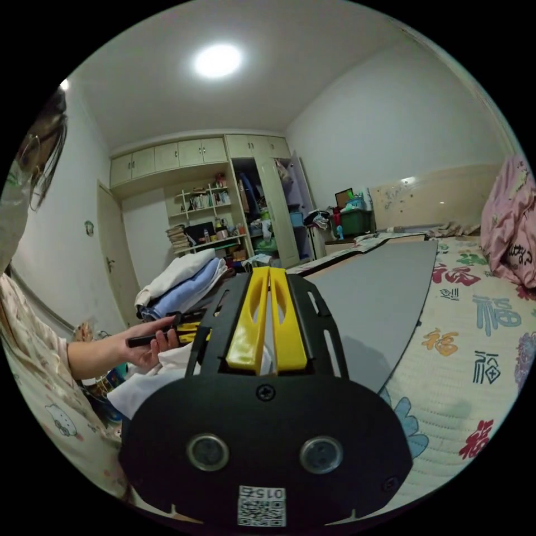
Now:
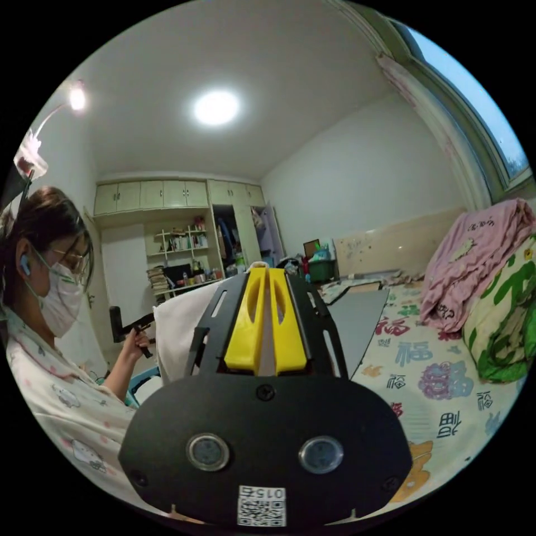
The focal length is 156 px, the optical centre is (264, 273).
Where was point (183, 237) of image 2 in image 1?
[204, 195]
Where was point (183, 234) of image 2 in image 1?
[204, 193]
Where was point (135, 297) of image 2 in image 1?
[158, 258]
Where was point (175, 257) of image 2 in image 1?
[197, 216]
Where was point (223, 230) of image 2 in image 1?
[245, 184]
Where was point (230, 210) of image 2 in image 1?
[252, 164]
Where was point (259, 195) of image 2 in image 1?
[284, 147]
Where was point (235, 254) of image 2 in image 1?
[259, 209]
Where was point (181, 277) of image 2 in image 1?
[202, 235]
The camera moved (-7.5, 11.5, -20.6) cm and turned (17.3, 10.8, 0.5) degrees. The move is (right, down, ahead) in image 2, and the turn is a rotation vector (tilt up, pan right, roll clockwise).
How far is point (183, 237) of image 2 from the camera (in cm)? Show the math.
Same point in image 1: (204, 195)
Lens distortion: too large to triangulate
Estimated depth ≈ 427.5 cm
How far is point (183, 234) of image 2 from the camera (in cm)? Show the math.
Same point in image 1: (204, 193)
Lens distortion: too large to triangulate
Estimated depth ≈ 424.4 cm
